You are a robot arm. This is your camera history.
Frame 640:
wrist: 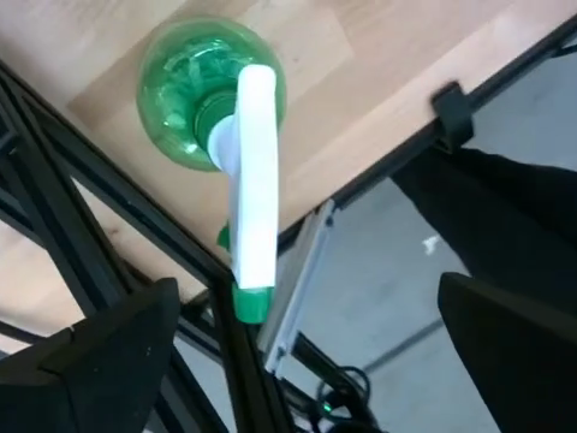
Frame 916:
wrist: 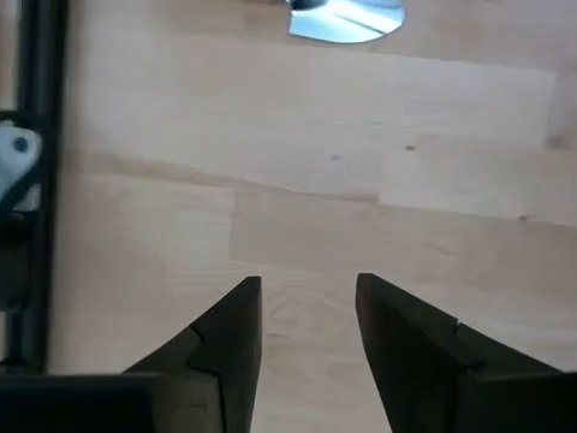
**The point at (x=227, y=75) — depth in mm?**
From the viewpoint of this photo, the point at (x=227, y=75) is 240mm away.

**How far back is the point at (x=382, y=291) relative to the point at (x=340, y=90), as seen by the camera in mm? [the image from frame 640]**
The depth of the point at (x=382, y=291) exceeds that of the point at (x=340, y=90) by 1270mm.

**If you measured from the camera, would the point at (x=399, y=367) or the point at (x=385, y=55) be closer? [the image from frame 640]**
For the point at (x=399, y=367) versus the point at (x=385, y=55), closer to the camera is the point at (x=385, y=55).

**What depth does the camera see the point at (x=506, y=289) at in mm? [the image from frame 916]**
The camera is separated from the point at (x=506, y=289) by 253mm.

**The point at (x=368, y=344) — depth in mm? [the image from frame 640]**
The camera sees the point at (x=368, y=344) at a depth of 1715mm.

